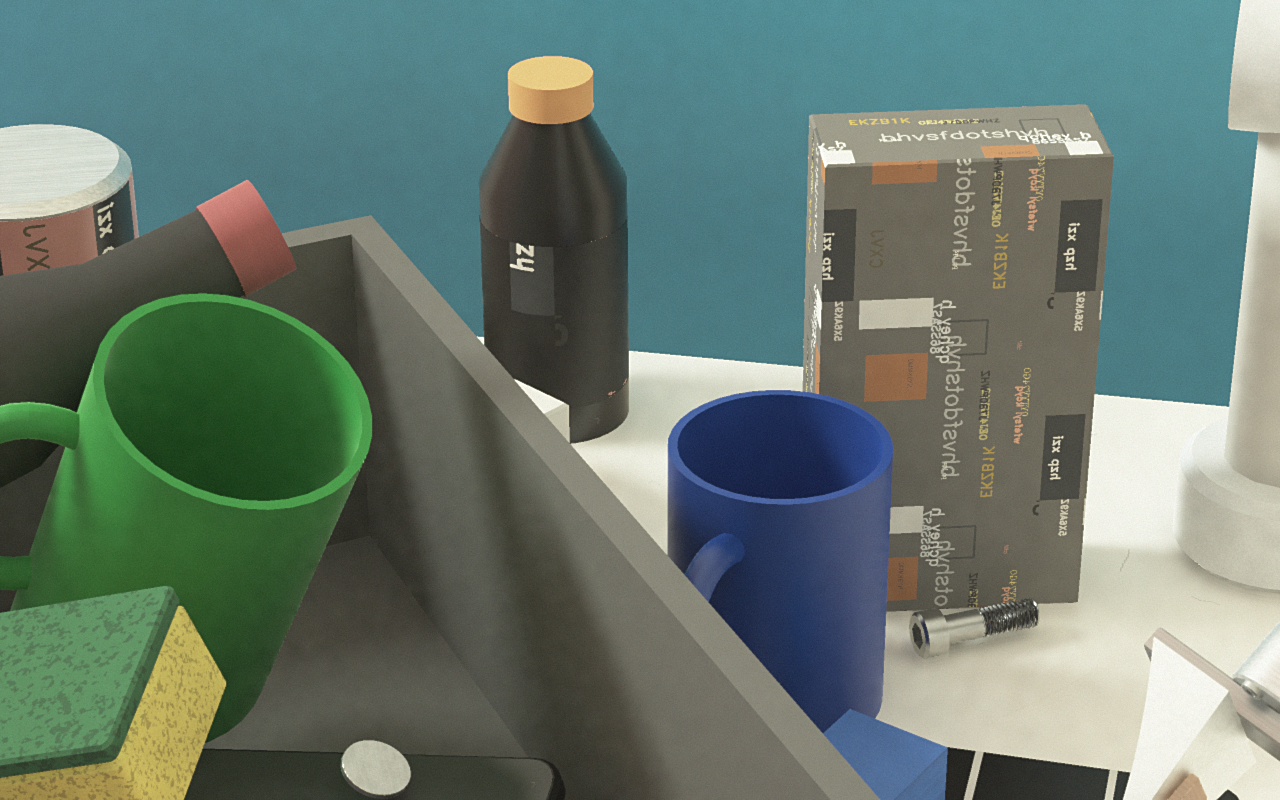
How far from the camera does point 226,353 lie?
0.850m

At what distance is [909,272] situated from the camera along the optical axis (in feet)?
3.030

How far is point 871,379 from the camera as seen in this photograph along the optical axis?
0.942m

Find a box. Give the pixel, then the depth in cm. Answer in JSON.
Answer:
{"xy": [965, 333], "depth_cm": 93.6}

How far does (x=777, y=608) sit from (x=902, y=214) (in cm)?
12.9

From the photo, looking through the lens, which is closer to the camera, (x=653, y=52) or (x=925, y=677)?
(x=925, y=677)

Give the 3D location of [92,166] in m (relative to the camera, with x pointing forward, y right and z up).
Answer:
(1.038, -0.193, 0.082)

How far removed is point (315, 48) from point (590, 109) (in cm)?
27.7

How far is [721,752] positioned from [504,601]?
0.513ft

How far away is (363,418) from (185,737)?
0.115 metres

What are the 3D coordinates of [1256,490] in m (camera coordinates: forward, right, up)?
(0.987, 0.207, -0.030)

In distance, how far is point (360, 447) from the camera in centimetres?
81.6

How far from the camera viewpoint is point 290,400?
2.806 feet

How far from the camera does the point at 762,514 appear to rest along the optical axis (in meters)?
0.874

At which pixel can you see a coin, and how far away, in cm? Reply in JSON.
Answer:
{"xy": [375, 769], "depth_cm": 82.8}

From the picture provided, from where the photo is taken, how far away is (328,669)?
0.954 meters

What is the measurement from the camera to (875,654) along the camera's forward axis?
0.919m

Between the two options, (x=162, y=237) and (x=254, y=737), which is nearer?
(x=162, y=237)

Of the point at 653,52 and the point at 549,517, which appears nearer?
the point at 549,517
